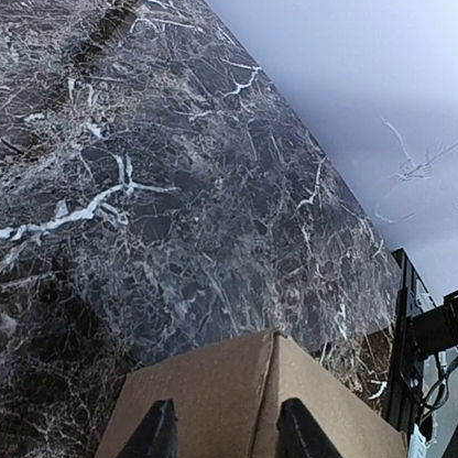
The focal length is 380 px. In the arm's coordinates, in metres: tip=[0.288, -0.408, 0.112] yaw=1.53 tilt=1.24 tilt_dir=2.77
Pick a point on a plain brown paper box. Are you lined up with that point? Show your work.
Plain brown paper box: at (229, 385)
Where the gripper would land, going straight down: (82, 432)
Offset right in the image ≈ 0.013 m
Offset up in the image ≈ 0.014 m
Image right, in the arm's axes = (cos(yaw), sin(yaw)) = (cos(1.53), sin(1.53)) = (0.041, 0.999)
Image up, in the arm's axes = (-sin(yaw), cos(yaw)) = (-0.999, 0.041)
Move = offset right · image right + offset up · image up = 0.013 · (0.041, 0.999) + 0.014 · (-0.999, 0.041) = (-0.013, 0.014) m
Target = tip + move = (0.288, -0.408) + (-0.013, 0.014) = (0.275, -0.394) m
Distance to move = √((-0.013)² + 0.014²) = 0.019 m
Lined up (within 0.02 m)? 0.019 < 0.02, so yes
